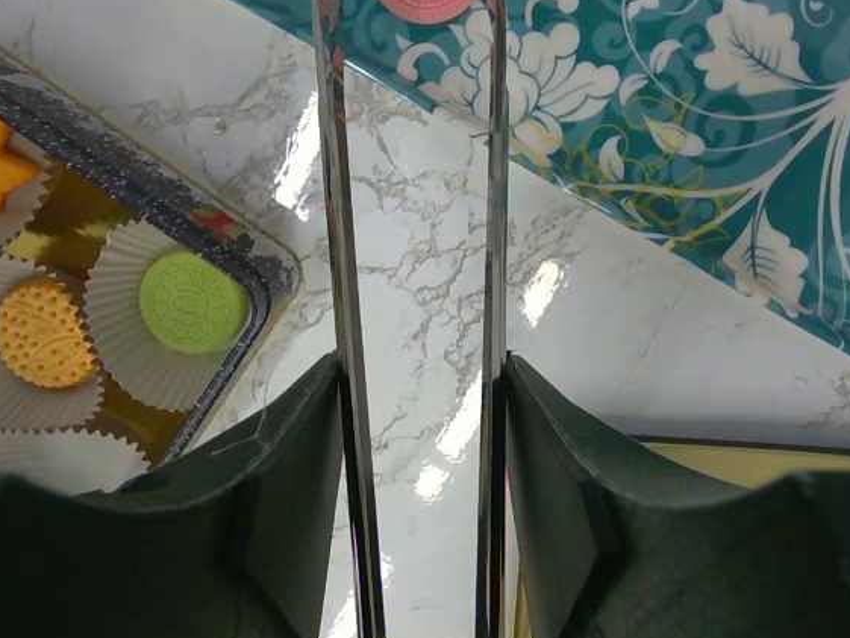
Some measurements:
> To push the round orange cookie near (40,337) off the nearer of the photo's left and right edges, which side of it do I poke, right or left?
right
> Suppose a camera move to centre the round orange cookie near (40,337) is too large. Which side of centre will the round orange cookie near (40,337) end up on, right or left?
right
